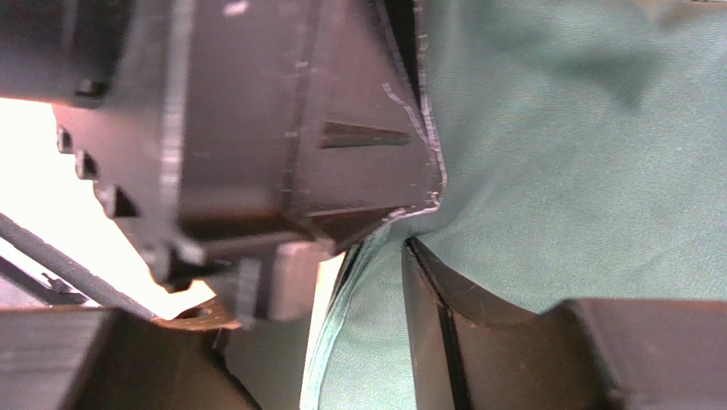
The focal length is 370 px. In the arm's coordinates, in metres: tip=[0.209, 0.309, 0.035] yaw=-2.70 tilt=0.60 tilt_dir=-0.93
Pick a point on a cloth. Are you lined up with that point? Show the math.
Cloth: pixel (578, 83)
Where the gripper would land if lowered straight down: (365, 222)
Error right in the image ≈ 0.085 m
Error up in the image ≈ 0.064 m
Image right, in the arm's axes = (cos(yaw), sin(yaw)) = (cos(-2.70), sin(-2.70)) = (-0.904, -0.427)
Image up, in the arm's axes = (-sin(yaw), cos(yaw)) = (0.427, -0.904)
Move = error right * image right + error up * image up = 0.085 * (-0.904, -0.427) + 0.064 * (0.427, -0.904) = (-0.050, -0.094) m
Target = tip + move = (0.209, 0.309) + (-0.050, -0.094) = (0.159, 0.215) m
Length of the move = sqrt((-0.050)^2 + (-0.094)^2) = 0.106 m
Lined up (within 0.02 m)? 0.106 >= 0.02, so no
